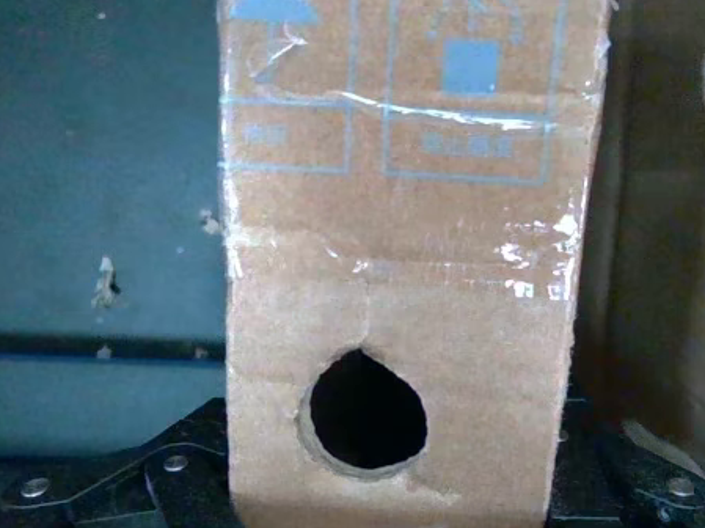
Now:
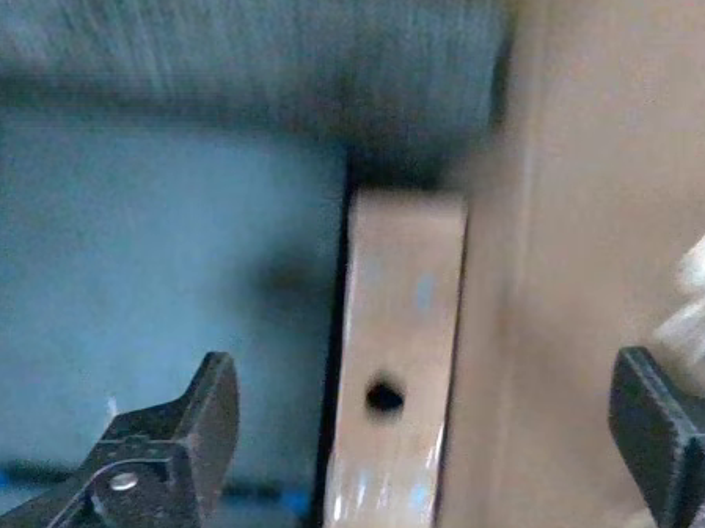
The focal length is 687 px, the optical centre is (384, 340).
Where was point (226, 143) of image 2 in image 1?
out of view
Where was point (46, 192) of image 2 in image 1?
out of view
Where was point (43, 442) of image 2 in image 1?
[29, 305]
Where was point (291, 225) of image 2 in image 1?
hidden
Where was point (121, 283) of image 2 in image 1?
[103, 101]
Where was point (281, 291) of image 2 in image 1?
hidden
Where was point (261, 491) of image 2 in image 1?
hidden
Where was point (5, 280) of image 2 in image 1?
out of view
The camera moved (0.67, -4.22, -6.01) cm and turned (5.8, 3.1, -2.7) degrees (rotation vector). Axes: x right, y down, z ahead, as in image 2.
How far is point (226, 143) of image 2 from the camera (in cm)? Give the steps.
Match in image 1: out of view, so can't triangulate
Depth by eye ≈ 32.0 cm
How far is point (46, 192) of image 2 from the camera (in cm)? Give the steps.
Match in image 1: out of view, so can't triangulate
Depth by eye ≈ 31.2 cm
